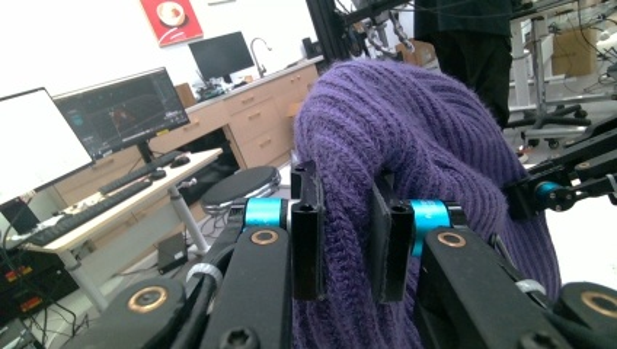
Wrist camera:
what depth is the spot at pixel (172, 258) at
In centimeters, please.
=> 200.9
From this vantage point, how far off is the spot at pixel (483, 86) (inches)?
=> 56.2
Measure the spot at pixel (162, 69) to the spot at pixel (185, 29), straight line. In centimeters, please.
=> 160.8
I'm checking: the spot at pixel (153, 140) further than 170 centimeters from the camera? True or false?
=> true
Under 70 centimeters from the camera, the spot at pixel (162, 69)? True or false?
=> false
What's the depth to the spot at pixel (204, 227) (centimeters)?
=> 243.7
